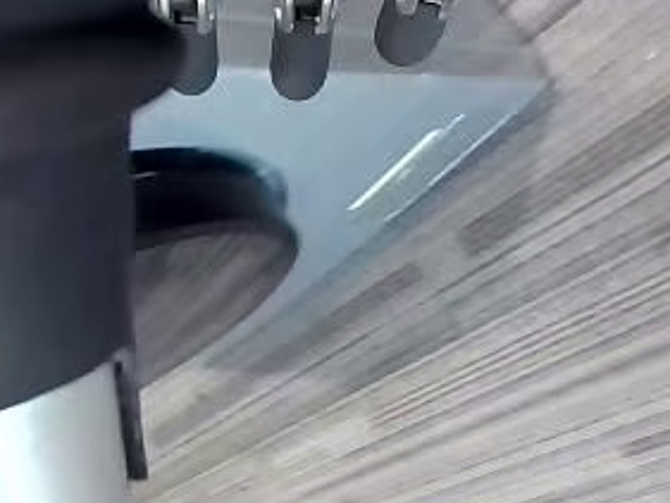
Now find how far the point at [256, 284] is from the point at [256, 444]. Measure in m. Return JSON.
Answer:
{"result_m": 0.450}
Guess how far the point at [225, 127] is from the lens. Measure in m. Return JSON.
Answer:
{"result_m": 0.389}
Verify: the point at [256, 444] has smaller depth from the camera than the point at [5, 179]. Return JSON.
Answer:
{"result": false}
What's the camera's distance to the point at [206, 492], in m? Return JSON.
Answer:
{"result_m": 0.993}
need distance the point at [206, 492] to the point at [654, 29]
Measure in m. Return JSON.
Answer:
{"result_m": 0.759}
